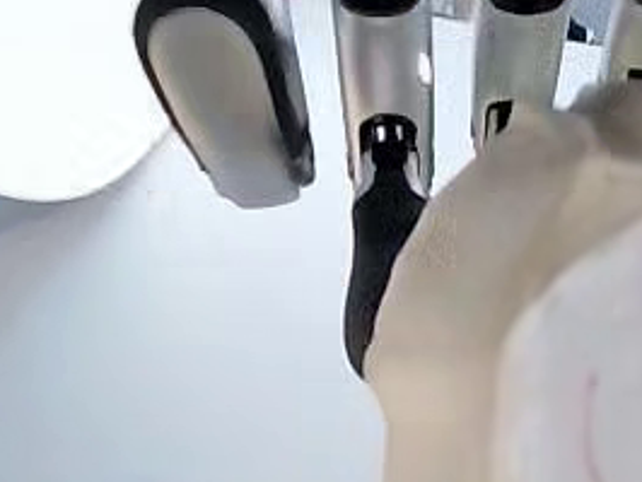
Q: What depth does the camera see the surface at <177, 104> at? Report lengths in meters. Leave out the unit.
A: 0.111
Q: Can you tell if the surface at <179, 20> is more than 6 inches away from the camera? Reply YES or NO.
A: NO.
